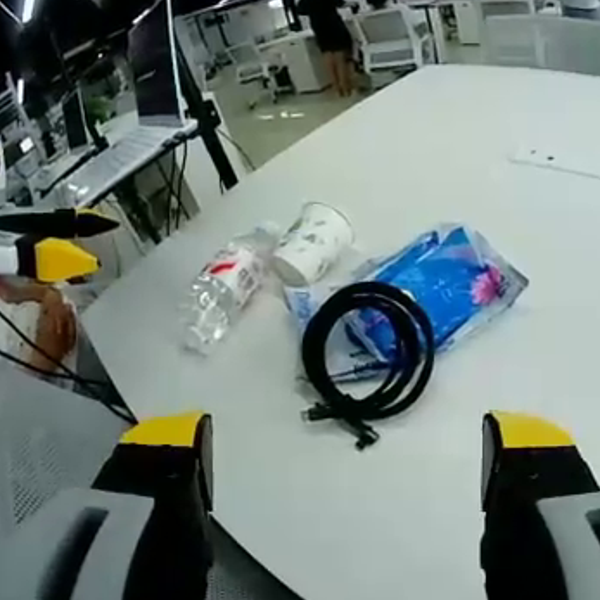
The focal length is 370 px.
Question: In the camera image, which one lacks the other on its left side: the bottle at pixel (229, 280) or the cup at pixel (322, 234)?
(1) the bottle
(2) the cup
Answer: 1

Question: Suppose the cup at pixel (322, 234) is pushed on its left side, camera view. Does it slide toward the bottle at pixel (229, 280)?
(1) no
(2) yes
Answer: 1

